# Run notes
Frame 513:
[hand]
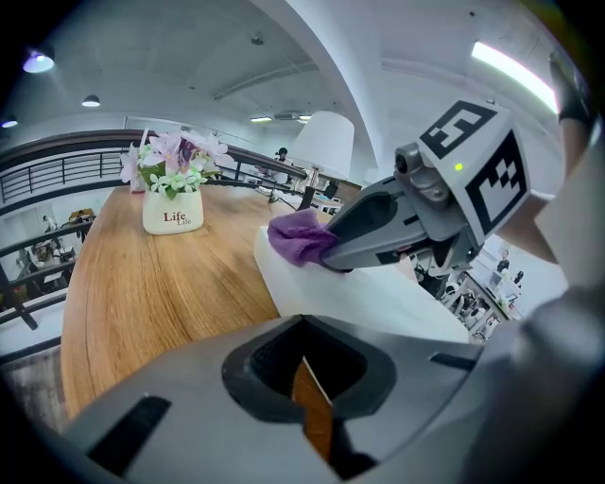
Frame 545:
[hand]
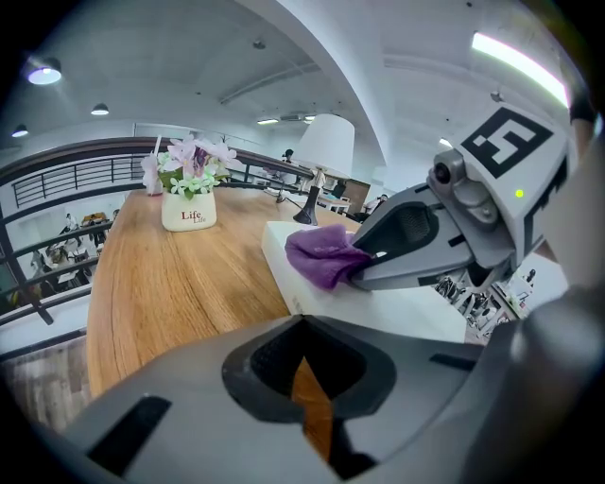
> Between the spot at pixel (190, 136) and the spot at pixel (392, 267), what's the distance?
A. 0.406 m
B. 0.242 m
A
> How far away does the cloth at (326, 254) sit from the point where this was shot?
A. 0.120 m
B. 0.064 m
A
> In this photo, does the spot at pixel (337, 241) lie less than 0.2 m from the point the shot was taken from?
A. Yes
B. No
A
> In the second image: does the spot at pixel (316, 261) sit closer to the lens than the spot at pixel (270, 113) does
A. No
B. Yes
B
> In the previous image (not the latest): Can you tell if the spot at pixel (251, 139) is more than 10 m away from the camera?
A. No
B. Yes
A
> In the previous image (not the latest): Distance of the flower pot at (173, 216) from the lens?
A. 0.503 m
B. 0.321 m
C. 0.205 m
C
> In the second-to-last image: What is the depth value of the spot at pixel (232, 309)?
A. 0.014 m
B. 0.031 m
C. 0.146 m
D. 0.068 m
C
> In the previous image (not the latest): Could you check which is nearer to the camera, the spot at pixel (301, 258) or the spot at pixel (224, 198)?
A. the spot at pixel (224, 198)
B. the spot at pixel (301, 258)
B
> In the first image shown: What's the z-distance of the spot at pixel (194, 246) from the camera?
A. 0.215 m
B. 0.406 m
A
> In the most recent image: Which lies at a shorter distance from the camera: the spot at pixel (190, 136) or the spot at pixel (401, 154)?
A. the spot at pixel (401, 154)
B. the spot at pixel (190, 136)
B
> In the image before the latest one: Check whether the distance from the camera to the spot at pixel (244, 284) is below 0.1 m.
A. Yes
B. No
B
